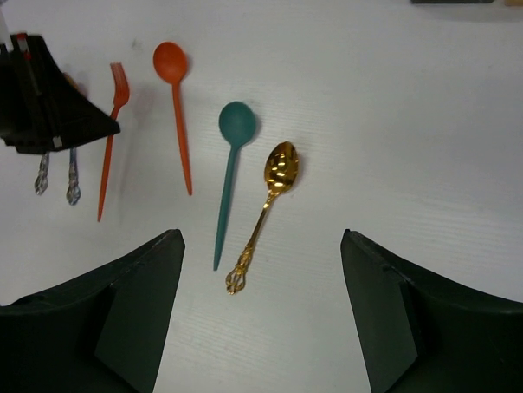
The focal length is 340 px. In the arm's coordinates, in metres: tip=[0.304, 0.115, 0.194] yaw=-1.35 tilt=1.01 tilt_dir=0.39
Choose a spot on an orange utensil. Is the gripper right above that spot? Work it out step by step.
Orange utensil: pixel (170, 58)
Going straight down, the gripper lands at: (316, 235)
Offset right in the picture ~ -0.156 m
Offset up in the picture ~ 0.199 m
Picture right, in the arm's axes = (cos(yaw), sin(yaw)) = (cos(-1.35), sin(-1.35)) = (0.219, -0.976)
Picture up, in the arm's axes = (-sin(yaw), cos(yaw)) = (0.976, 0.219)
Move = offset right * picture right + offset up * picture up = -0.156 * (0.219, -0.976) + 0.199 * (0.976, 0.219) = (0.160, 0.196) m
Target = tip + move = (0.304, 0.115) + (0.160, 0.196) = (0.464, 0.311) m
Length of the move = sqrt(0.160**2 + 0.196**2) = 0.253 m
Lined up (within 0.02 m)? 0.253 >= 0.02, so no
